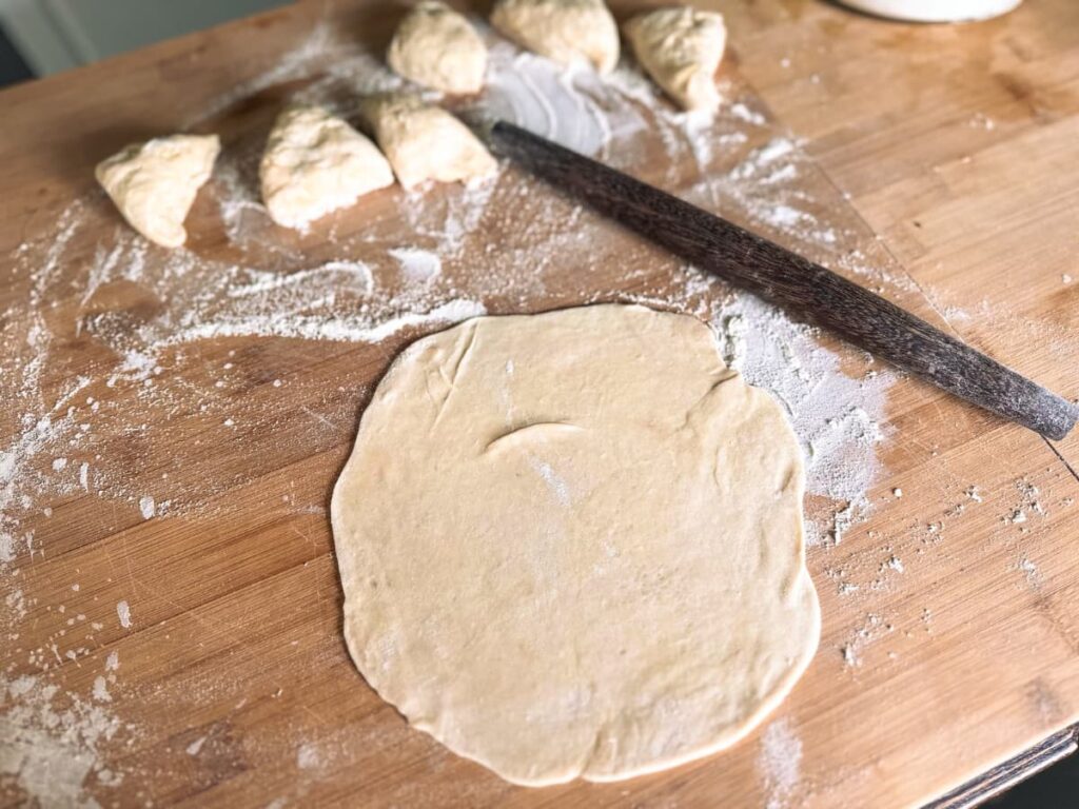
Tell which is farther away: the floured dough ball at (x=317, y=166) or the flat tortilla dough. The floured dough ball.
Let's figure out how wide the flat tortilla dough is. About 20.1cm.
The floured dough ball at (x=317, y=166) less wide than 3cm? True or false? False.
